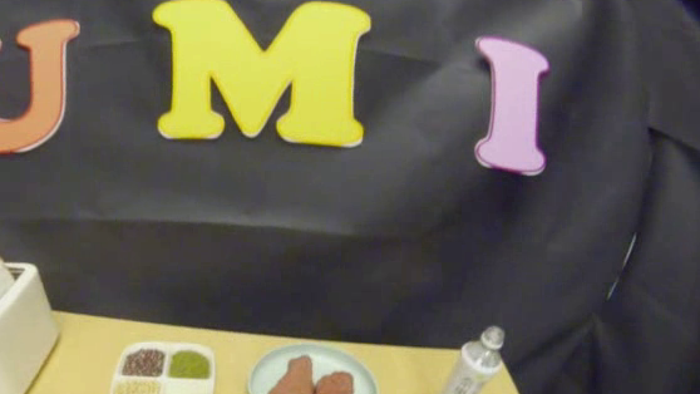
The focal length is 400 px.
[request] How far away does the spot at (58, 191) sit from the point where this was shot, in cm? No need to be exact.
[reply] about 60 centimeters
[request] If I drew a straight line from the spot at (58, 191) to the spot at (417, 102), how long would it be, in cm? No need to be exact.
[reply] about 67 centimeters
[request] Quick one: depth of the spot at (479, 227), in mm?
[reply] about 794 millimeters
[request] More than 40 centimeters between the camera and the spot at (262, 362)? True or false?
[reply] true
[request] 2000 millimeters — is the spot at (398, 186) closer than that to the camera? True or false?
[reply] true
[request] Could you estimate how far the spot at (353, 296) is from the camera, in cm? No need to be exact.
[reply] about 79 centimeters
